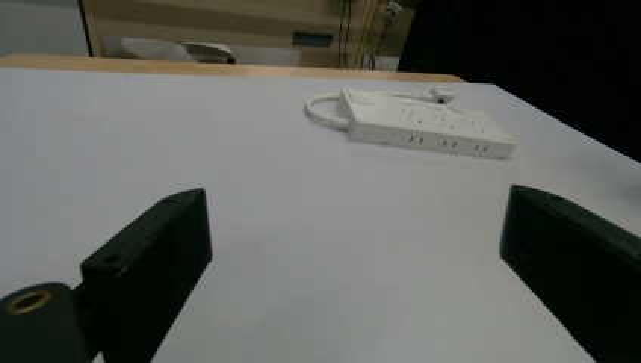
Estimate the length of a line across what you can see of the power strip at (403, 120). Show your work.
True span ≈ 22.0 cm
Edge pixels: (339, 112), (507, 133)
Span in pixels = √((507 − 339)² + (133 − 112)²) = 169 px
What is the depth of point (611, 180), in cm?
43.6
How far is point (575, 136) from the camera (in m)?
0.550
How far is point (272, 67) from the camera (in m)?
0.550
